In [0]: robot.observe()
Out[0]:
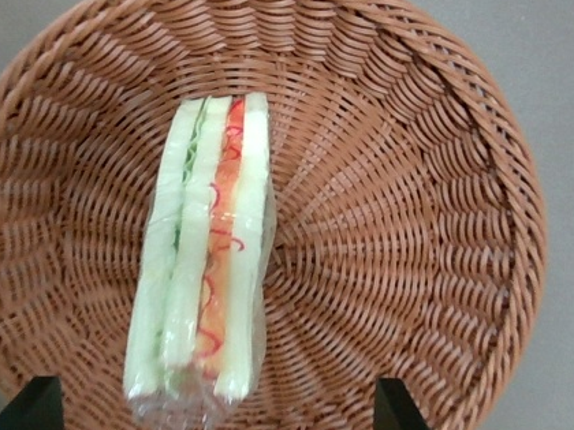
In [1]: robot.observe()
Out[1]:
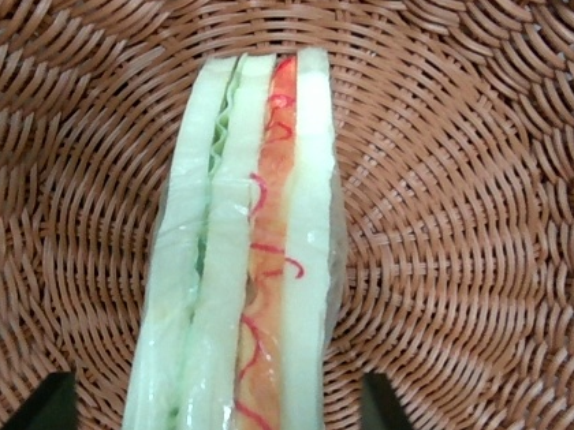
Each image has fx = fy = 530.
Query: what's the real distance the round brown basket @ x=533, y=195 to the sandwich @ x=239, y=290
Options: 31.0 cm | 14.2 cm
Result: 14.2 cm
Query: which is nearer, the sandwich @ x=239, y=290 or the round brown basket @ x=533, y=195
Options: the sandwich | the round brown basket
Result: the sandwich
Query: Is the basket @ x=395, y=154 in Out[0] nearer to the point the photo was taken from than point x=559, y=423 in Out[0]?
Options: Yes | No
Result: Yes
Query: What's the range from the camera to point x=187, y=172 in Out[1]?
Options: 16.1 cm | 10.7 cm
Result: 16.1 cm
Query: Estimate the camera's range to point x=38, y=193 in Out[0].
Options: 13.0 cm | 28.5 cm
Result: 28.5 cm
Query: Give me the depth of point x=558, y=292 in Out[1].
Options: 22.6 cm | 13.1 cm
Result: 22.6 cm
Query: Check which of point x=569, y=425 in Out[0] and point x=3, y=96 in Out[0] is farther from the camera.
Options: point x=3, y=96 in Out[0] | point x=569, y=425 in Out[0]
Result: point x=569, y=425 in Out[0]
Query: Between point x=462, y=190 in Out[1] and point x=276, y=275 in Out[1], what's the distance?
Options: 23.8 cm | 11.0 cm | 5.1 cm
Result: 11.0 cm
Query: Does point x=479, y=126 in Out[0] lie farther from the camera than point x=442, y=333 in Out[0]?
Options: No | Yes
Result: No
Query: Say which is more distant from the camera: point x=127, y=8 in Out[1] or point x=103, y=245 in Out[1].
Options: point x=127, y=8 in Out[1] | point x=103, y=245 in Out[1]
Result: point x=103, y=245 in Out[1]
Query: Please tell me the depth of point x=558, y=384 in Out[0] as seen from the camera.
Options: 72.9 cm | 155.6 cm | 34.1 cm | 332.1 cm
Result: 34.1 cm
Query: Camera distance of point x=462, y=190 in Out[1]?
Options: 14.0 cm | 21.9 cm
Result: 21.9 cm
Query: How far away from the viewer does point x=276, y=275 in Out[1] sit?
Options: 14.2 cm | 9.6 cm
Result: 14.2 cm
